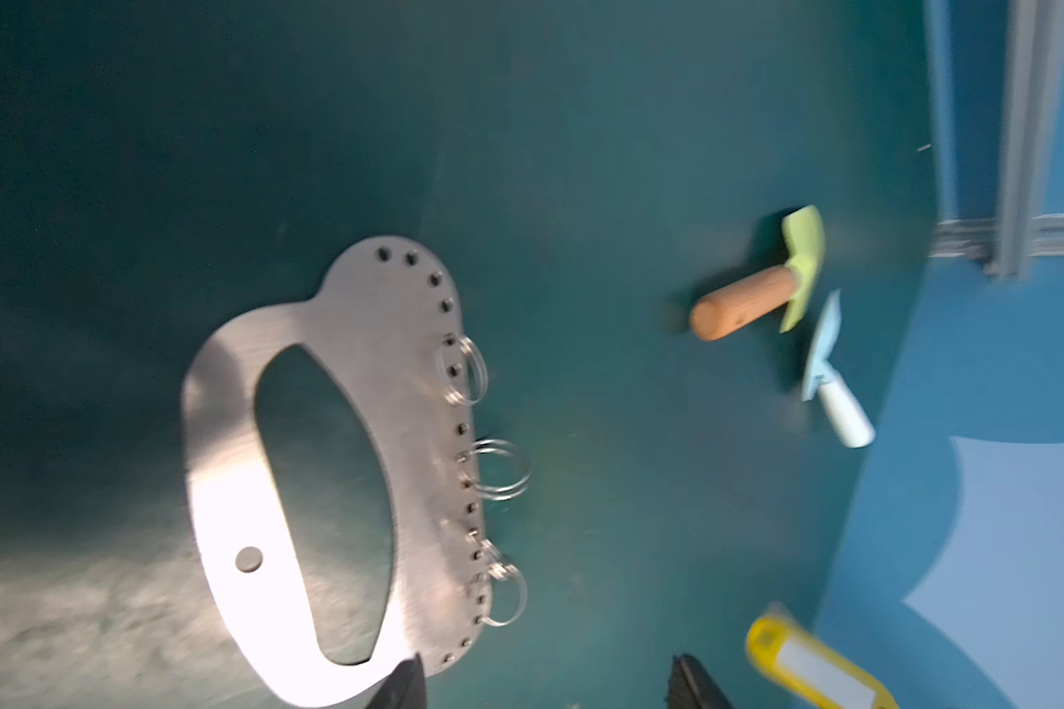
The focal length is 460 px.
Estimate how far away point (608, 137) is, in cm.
18.4
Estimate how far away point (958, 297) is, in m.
0.619
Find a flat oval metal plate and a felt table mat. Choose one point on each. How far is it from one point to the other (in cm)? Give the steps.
Flat oval metal plate: pixel (229, 500), depth ≈ 12.1 cm
Felt table mat: pixel (106, 169), depth ≈ 9.4 cm
Offset across the image ≈ 6.7 cm
Depth offset = 12.1 − 9.4 = 2.7 cm
Straight-line distance = √(offset across the image² + depth offset²) = √(6.7² + 2.7²) = 7.2 cm
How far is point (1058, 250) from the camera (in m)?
0.576
